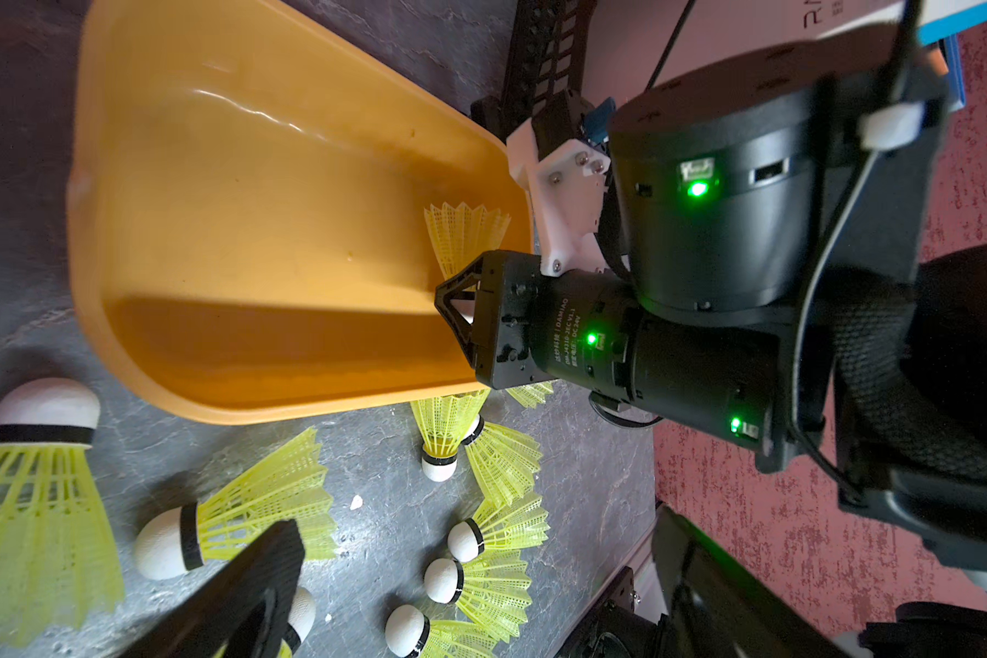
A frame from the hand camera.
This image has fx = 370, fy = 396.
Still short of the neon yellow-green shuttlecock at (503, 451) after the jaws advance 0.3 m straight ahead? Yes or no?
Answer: no
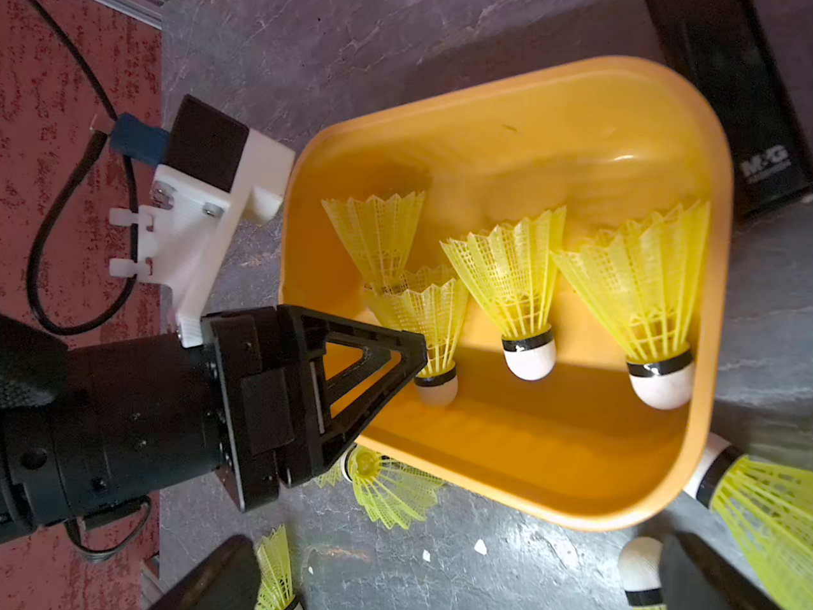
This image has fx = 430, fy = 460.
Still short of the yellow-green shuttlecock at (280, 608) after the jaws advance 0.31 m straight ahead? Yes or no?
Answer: no
